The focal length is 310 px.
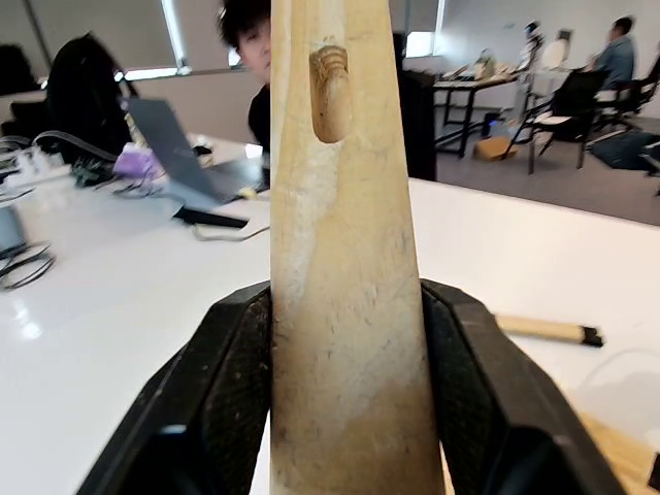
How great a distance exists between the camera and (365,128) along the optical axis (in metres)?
0.088

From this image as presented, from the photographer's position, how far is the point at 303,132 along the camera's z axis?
8.9 cm

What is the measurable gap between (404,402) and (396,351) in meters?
0.012

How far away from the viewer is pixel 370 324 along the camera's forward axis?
77mm

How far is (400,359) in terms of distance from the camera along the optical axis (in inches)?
2.95

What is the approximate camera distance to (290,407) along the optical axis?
7.5 cm

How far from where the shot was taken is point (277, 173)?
0.089 m

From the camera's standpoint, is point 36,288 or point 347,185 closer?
point 347,185

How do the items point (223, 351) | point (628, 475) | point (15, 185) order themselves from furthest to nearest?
1. point (15, 185)
2. point (628, 475)
3. point (223, 351)

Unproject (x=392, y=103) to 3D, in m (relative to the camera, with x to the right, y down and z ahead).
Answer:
(0.016, -0.048, 0.091)

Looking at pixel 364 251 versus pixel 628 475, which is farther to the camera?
pixel 628 475

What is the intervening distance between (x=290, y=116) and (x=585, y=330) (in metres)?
0.413

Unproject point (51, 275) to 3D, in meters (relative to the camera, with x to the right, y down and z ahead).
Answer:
(-0.526, 0.016, 0.570)

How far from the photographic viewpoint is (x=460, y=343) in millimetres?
63

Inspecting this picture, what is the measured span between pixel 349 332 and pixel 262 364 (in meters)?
0.022

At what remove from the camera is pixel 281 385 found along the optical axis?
0.076m

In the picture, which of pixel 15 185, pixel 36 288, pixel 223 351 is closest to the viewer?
pixel 223 351

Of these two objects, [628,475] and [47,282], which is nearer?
[628,475]

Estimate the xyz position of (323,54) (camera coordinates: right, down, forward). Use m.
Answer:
(-0.005, -0.064, 0.094)

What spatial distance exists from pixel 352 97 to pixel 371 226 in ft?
0.130

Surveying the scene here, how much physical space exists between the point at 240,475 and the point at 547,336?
1.309 feet

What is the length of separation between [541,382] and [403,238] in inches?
1.68

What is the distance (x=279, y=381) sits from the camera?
76 millimetres
